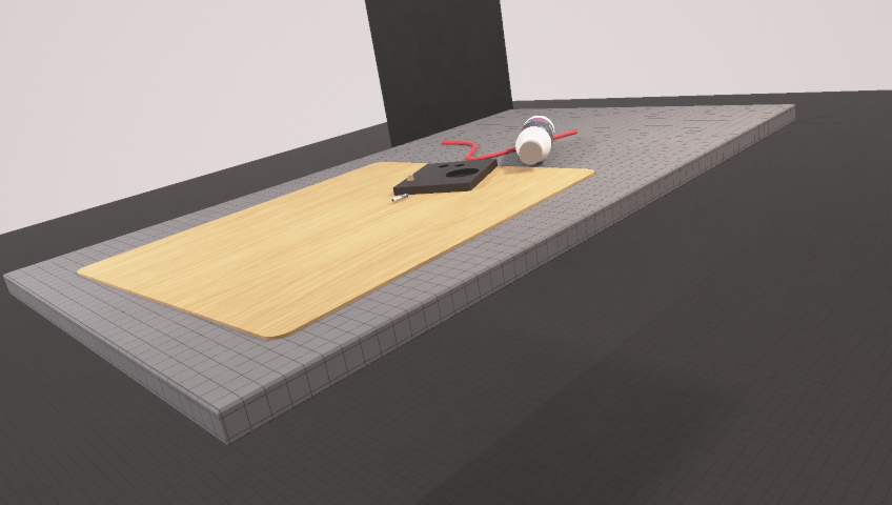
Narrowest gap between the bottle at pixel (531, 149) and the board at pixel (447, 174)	0.030 meters
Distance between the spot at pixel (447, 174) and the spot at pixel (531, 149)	0.115 meters
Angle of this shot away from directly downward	71°
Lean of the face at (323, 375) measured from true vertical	0°
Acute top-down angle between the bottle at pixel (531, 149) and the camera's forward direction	15°
